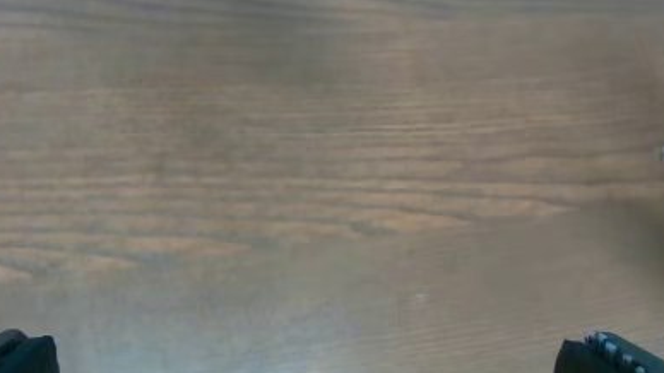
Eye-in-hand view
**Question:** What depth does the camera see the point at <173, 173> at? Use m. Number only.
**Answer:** 0.431

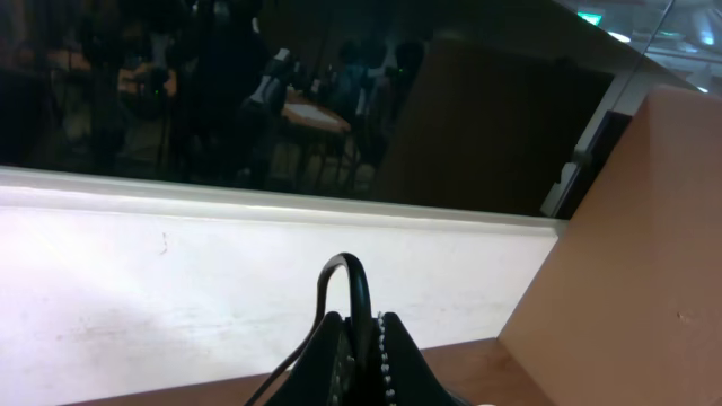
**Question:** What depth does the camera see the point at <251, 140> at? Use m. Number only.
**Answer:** 0.564

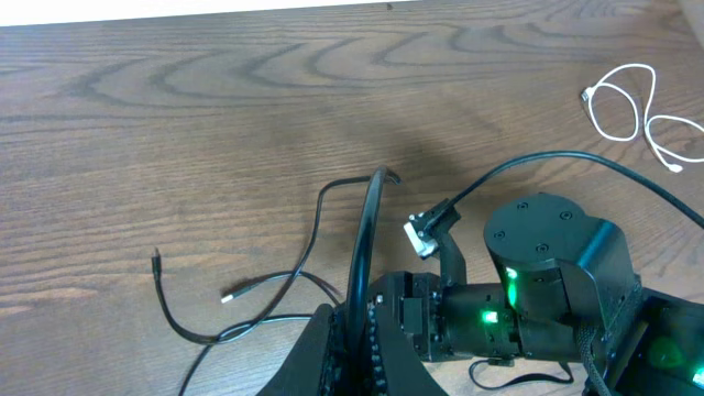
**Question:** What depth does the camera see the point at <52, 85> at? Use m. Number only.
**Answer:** 0.433

